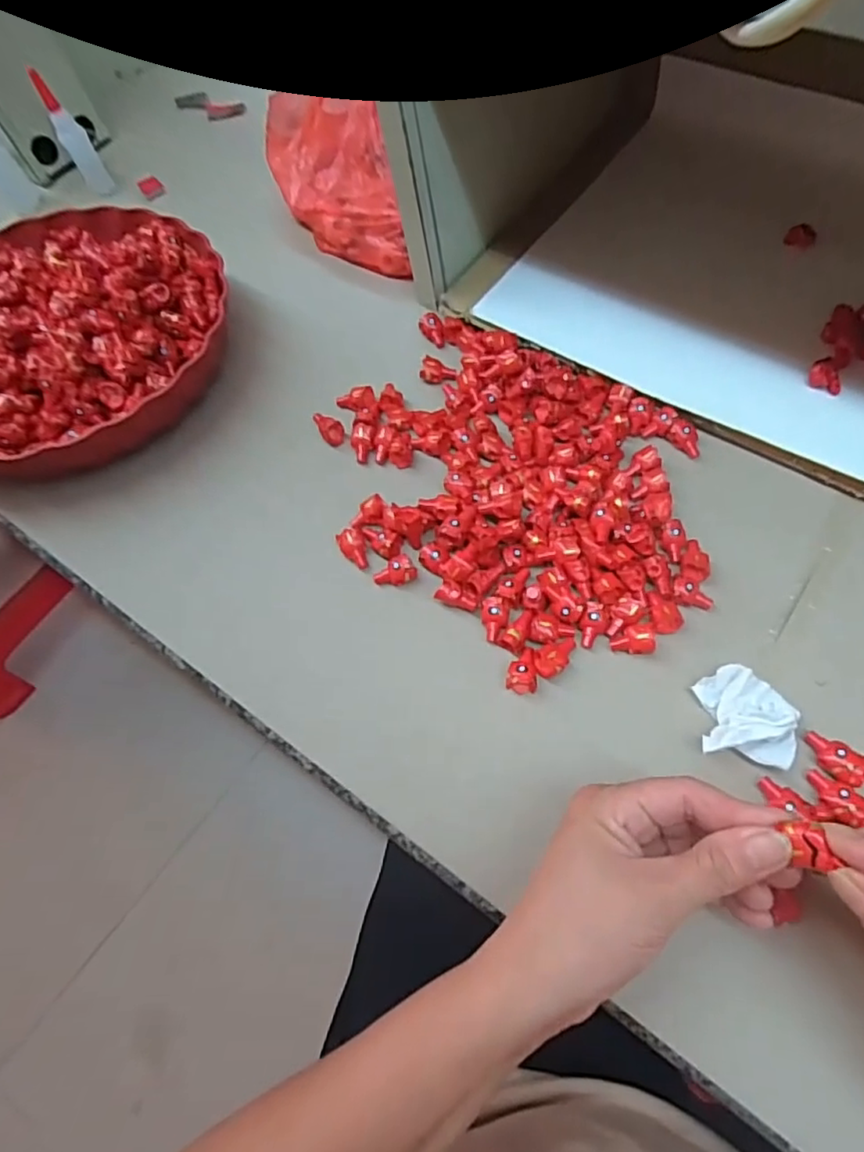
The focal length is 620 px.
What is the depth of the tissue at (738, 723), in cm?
32.1
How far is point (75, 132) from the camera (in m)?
0.547
